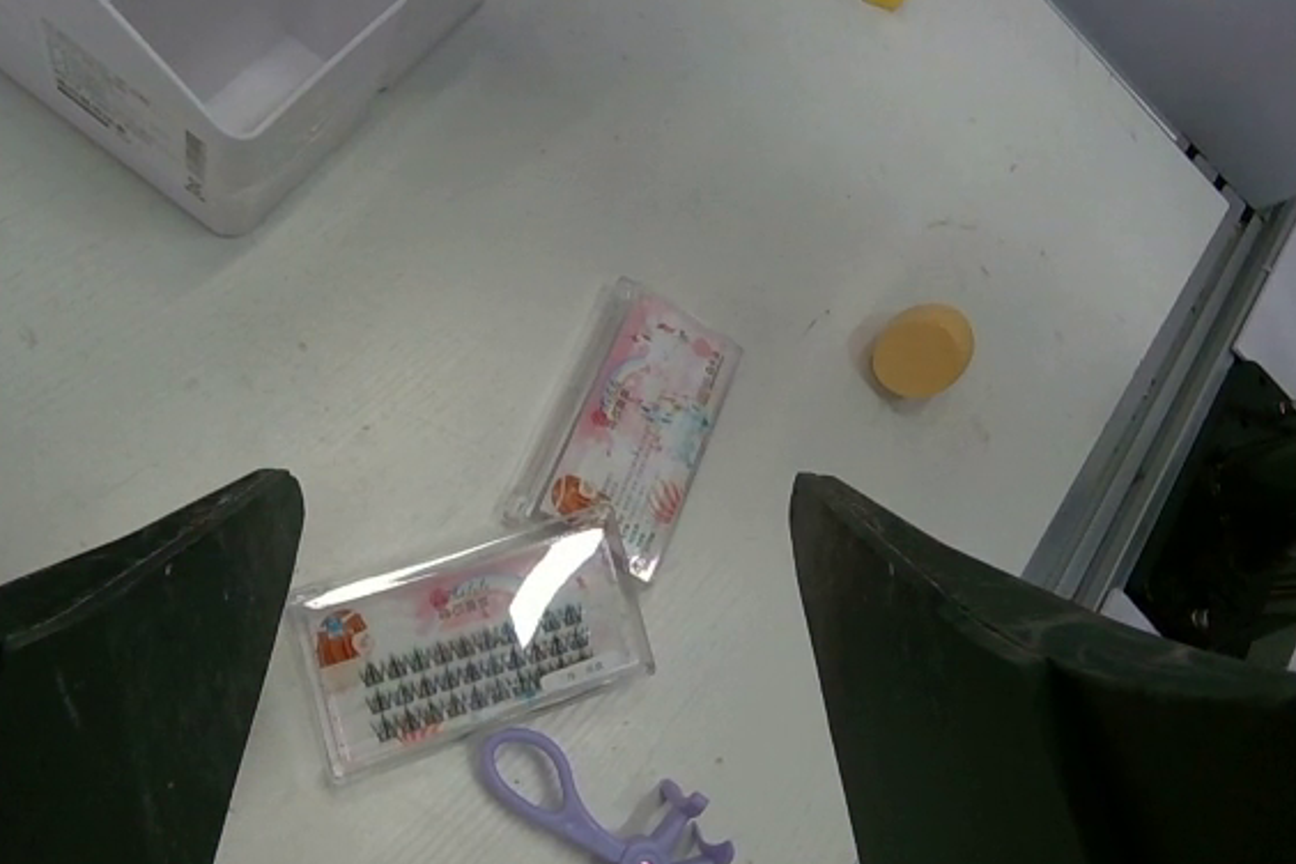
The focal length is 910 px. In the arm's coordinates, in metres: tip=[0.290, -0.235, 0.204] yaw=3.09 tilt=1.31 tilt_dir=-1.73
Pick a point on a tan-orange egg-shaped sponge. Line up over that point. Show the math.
Tan-orange egg-shaped sponge: at (924, 348)
Going straight down, the gripper lands at: (360, 638)
Gap right in the image ≈ 0.237 m
Gap up in the image ≈ 0.137 m
Image right, in the arm's axes = (cos(yaw), sin(yaw)) = (cos(3.09), sin(3.09)) = (-0.999, 0.052)
Image up, in the arm's axes = (-sin(yaw), cos(yaw)) = (-0.052, -0.999)
Move = gap right × image right + gap up × image up = 0.237 × (-0.999, 0.052) + 0.137 × (-0.052, -0.999) = (-0.244, -0.125) m
New position = tip + move = (0.290, -0.235) + (-0.244, -0.125) = (0.046, -0.360) m
Length of the move = √((-0.244)² + (-0.125)²) = 0.274 m
Lined up to begin with (within 0.02 m)? 0.274 ≥ 0.02, so no
